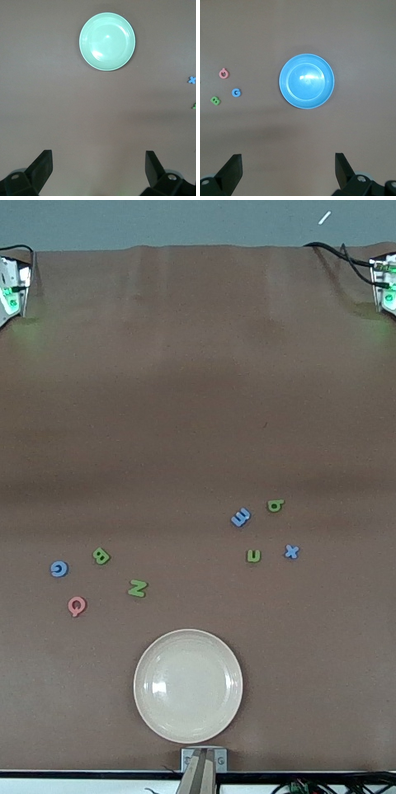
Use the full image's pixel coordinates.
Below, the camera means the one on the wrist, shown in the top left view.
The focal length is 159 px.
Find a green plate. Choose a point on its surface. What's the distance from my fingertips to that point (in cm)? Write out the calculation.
Where the fingertips would meet: at (98, 159), depth ≈ 16.4 cm
Green plate: at (107, 41), depth ≈ 58.1 cm
Forward = object depth − fingertip depth = 58.1 − 16.4 = 41.7 cm
Right of the fingertips ≈ 0.6 cm
Down from the fingertips ≈ -27.7 cm
Total distance = √(forward² + right² + down²) = √(41.7² + 0.6² + (-27.7)²) = 50.1 cm
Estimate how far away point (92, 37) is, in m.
0.580
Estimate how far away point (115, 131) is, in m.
0.638
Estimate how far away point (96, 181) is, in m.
0.677
